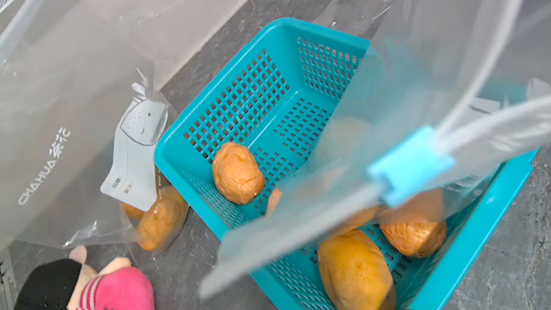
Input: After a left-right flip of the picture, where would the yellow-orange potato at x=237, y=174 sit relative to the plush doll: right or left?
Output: Left.
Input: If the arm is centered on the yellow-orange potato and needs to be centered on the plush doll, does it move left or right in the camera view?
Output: Left.
